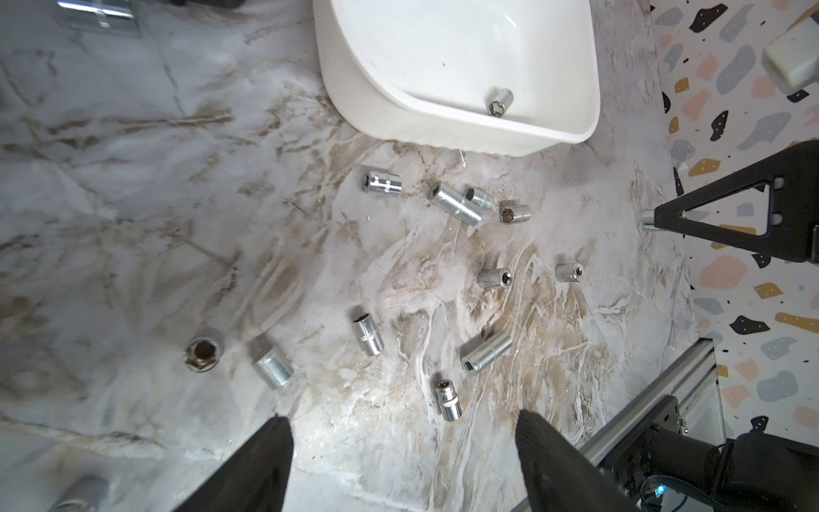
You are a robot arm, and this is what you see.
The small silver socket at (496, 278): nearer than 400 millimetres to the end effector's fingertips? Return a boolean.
true
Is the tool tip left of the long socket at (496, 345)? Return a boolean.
true
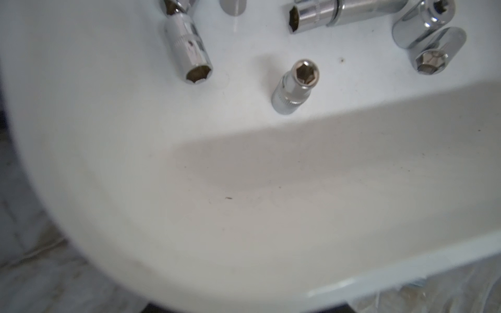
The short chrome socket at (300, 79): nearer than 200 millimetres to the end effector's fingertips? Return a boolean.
true
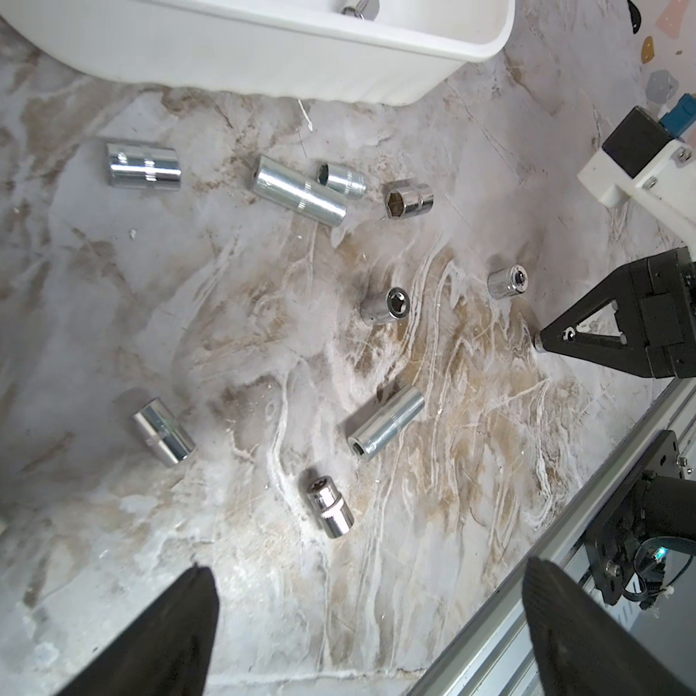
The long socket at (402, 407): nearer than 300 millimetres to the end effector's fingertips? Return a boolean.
true
